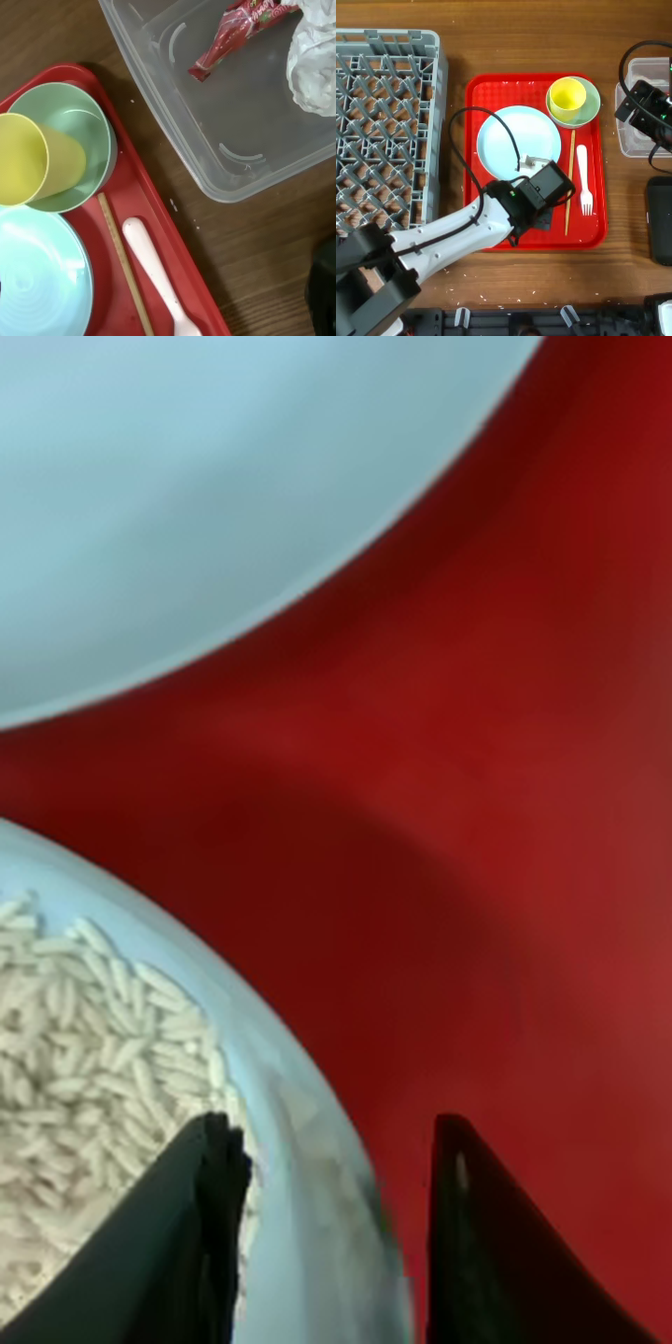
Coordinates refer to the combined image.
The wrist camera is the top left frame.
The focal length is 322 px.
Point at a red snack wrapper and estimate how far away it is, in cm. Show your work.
Position in the image: (244, 20)
Edges: (228, 8), (250, 37)
Size in the image = sqrt((250 - 228)**2 + (37 - 8)**2) = 36 px
True size ~ 3.2 cm
Depth = focal length * true size / size in the image = 322 * 3.2 / 36 = 28.6 cm
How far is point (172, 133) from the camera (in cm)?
21.0
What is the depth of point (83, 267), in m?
0.319
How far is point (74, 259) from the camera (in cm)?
32.4
